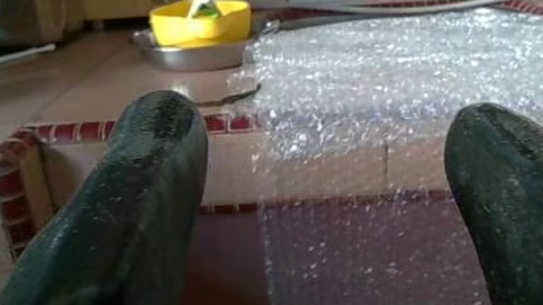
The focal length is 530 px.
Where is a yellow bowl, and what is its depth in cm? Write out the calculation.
Location: (175, 29)
Endpoints: (151, 24), (250, 24)
Apparent size = 250 - 151 = 99 px
Real size: about 10.4 cm
Depth = focal length * real size / apparent size = 530 * 10.4 / 99 = 55.7 cm
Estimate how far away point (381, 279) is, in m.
0.478
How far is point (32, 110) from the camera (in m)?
0.465
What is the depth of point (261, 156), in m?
0.412
